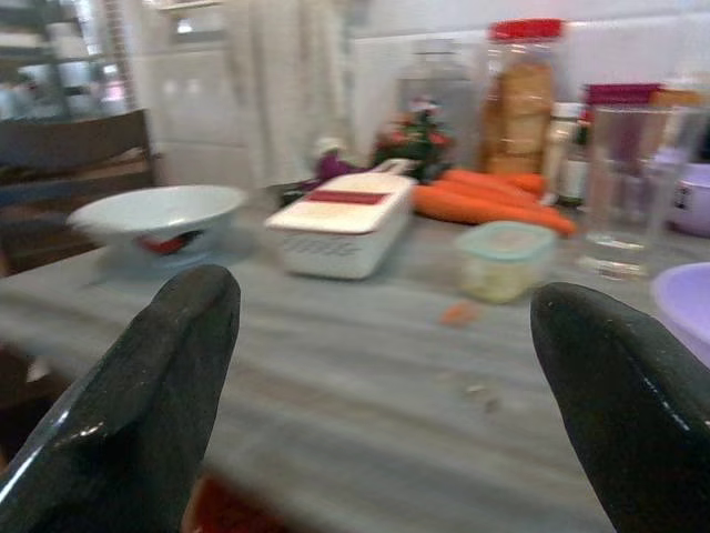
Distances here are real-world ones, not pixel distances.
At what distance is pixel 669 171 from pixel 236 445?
376 mm

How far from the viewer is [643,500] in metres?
0.064

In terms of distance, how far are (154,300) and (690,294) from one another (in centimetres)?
29.4

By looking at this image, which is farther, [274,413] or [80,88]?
[80,88]

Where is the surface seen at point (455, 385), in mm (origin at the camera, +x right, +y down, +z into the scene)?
(57, 72, 270)

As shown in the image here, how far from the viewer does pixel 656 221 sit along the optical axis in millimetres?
380

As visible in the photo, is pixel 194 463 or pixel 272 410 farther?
pixel 272 410

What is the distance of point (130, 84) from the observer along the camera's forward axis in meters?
1.198

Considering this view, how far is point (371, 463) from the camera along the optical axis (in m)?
0.217

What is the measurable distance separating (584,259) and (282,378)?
0.301 m

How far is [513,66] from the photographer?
0.635 metres

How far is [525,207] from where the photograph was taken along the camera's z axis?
0.530 m

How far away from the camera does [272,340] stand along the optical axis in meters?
0.321

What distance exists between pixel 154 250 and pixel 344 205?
0.626ft

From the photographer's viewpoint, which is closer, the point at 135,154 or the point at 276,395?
the point at 276,395

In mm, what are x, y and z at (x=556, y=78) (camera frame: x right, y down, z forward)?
(308, -293, 702)

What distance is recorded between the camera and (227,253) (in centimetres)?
49.2
